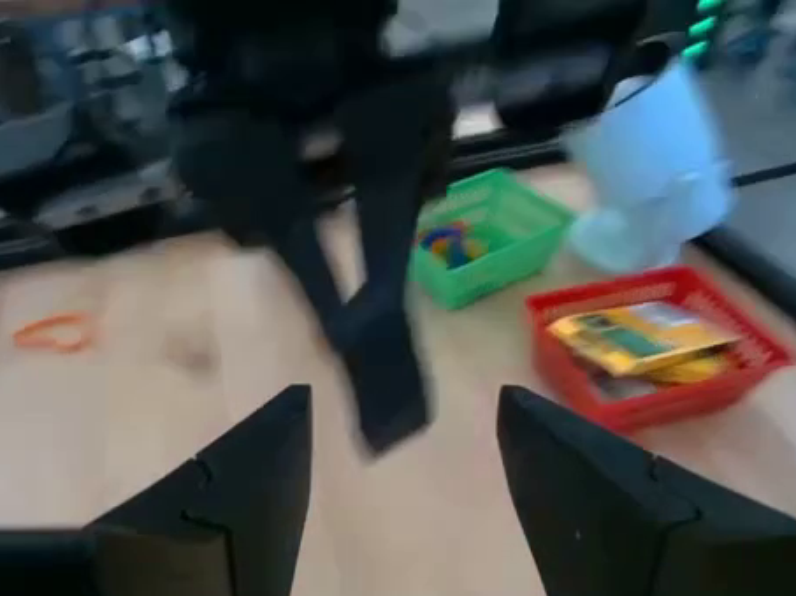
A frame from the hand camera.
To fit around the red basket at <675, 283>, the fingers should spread 16 cm.
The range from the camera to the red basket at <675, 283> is 46 cm.
